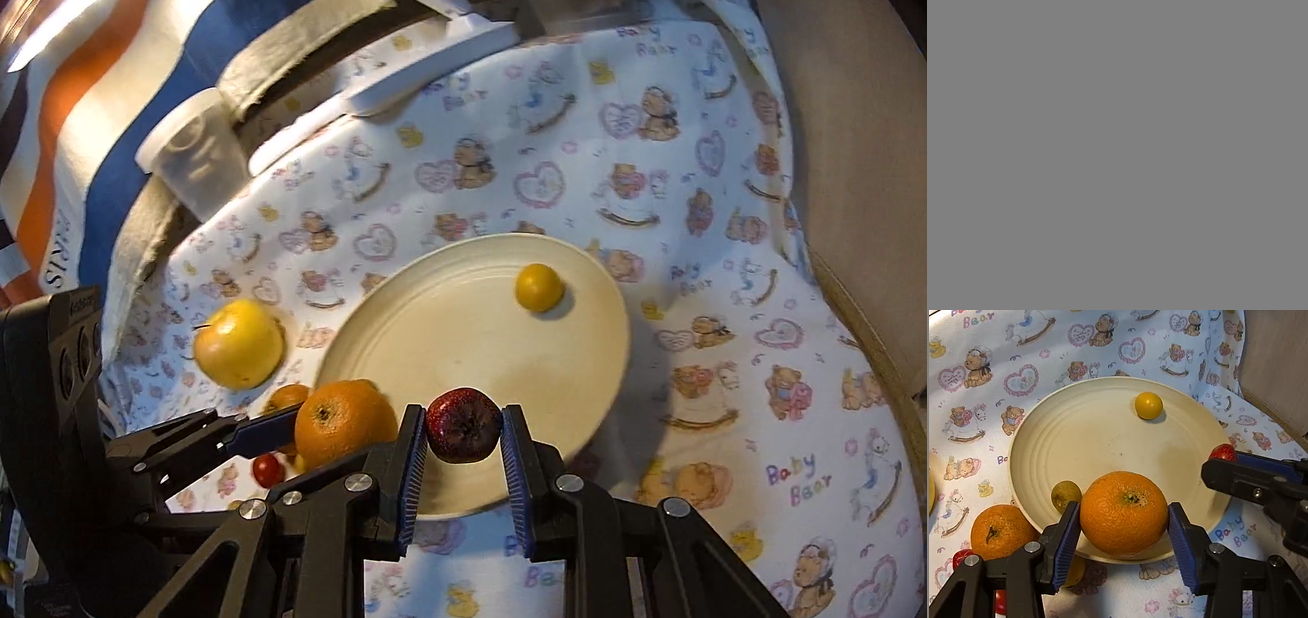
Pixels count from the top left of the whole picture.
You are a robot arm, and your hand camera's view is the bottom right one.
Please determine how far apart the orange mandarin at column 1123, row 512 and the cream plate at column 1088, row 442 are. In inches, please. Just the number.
4.4
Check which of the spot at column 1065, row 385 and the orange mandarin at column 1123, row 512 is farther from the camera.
spot at column 1065, row 385
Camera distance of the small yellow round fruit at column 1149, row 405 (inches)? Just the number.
8.2
